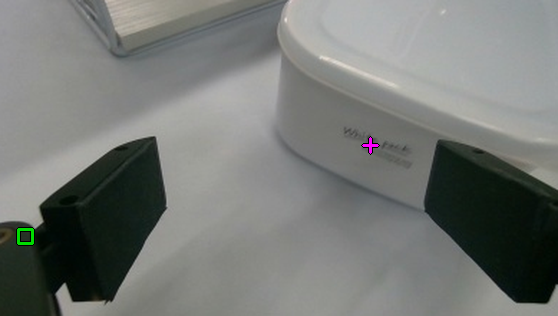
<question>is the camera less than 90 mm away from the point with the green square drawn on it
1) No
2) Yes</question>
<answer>2</answer>
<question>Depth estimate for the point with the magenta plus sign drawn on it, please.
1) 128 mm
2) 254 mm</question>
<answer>1</answer>
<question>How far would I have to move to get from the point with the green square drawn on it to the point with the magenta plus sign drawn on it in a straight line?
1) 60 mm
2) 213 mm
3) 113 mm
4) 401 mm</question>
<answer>3</answer>
